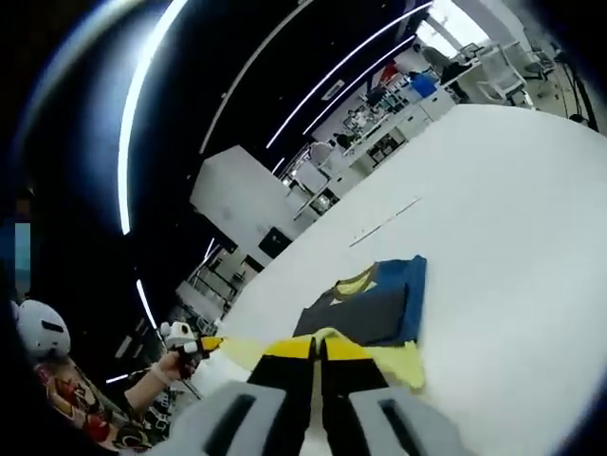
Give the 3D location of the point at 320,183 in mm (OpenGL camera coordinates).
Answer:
(69, 768, -2532)

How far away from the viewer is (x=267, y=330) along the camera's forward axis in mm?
664

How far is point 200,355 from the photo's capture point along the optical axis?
32.1 cm

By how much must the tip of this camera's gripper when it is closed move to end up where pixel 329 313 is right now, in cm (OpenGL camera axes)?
(2.2, -10.6, -30.7)

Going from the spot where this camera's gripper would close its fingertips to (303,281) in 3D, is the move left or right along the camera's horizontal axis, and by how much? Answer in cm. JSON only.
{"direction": "left", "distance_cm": 5.1}

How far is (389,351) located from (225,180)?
10.307ft

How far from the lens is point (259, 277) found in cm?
165.5

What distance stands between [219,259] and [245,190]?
3.768 m

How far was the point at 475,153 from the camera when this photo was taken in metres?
0.353

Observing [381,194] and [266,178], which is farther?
[266,178]

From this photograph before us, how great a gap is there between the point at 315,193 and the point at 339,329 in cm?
239.9

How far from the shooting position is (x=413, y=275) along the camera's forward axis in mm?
303

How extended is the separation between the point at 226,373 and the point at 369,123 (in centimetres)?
607.2

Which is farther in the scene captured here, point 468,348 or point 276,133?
point 276,133

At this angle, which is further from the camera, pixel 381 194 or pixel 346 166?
pixel 346 166

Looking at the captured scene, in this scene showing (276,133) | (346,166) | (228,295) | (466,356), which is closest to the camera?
(466,356)

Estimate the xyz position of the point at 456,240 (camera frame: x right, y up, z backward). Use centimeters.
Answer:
(23.8, 0.3, -27.6)

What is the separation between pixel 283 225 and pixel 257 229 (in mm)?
433

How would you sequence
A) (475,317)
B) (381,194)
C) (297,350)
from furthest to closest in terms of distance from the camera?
(381,194) > (475,317) > (297,350)

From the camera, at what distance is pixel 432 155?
572 millimetres

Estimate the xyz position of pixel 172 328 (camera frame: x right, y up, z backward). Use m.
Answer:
(-0.342, -0.205, -0.358)

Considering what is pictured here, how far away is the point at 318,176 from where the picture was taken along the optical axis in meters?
2.479

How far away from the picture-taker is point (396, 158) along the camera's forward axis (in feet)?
2.984

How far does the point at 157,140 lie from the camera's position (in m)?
1.749

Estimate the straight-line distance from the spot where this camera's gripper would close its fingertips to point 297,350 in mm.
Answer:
40

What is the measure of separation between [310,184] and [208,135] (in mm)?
1804

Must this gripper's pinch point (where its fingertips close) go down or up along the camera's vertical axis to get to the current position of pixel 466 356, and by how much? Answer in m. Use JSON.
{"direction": "down", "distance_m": 0.070}
